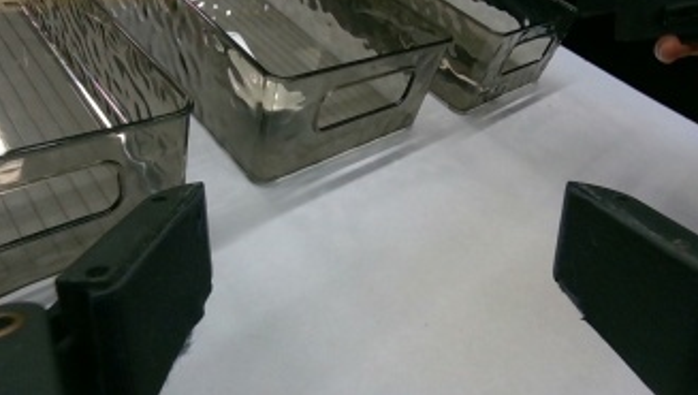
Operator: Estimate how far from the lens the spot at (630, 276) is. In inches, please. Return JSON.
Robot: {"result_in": 3.2}
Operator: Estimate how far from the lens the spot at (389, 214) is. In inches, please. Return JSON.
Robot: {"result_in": 11.4}
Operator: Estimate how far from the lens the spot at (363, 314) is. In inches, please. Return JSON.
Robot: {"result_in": 9.3}
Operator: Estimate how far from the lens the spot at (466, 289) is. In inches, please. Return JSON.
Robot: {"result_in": 10.4}
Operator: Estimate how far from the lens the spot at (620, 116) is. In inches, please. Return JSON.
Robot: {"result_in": 18.6}
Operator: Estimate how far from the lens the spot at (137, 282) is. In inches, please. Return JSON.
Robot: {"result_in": 2.6}
